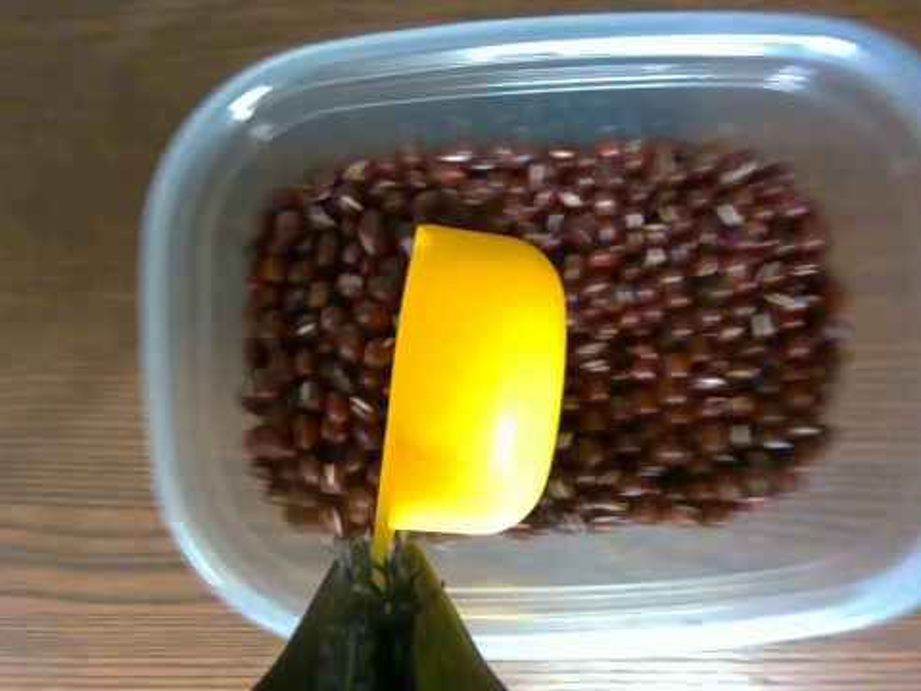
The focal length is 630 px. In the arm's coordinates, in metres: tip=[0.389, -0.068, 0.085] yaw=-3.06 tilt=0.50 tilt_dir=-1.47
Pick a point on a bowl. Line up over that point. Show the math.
Bowl: pixel (802, 87)
Spot straight below the gripper: (394, 481)
Offset right in the image ≈ 0.085 m
Offset up in the image ≈ 0.090 m
Image right, in the arm's axes = (cos(yaw), sin(yaw)) = (cos(-3.06), sin(-3.06)) = (-0.997, -0.082)
Image up, in the arm's axes = (-sin(yaw), cos(yaw)) = (0.082, -0.997)
Move = offset right × image right + offset up × image up = 0.085 × (-0.997, -0.082) + 0.090 × (0.082, -0.997) = (-0.077, -0.097) m
Target = tip + move = (0.389, -0.068) + (-0.077, -0.097) = (0.312, -0.165) m
Length of the move = √((-0.077)² + (-0.097)²) = 0.124 m
Already lined up (within 0.02 m)? 0.124 ≥ 0.02, so no
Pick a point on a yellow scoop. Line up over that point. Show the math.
Yellow scoop: pixel (478, 373)
Spot straight below the gripper: (394, 481)
Offset right in the image ≈ 0.015 m
Offset up in the image ≈ 0.031 m
Image right, in the arm's axes = (cos(yaw), sin(yaw)) = (cos(-3.06), sin(-3.06)) = (-0.997, -0.082)
Image up, in the arm's axes = (-sin(yaw), cos(yaw)) = (0.082, -0.997)
Move = offset right × image right + offset up × image up = 0.015 × (-0.997, -0.082) + 0.031 × (0.082, -0.997) = (-0.012, -0.032) m
Target = tip + move = (0.389, -0.068) + (-0.012, -0.032) = (0.377, -0.100) m
Length of the move = √((-0.012)² + (-0.032)²) = 0.034 m
Already lined up (within 0.02 m)? 0.034 ≥ 0.02, so no
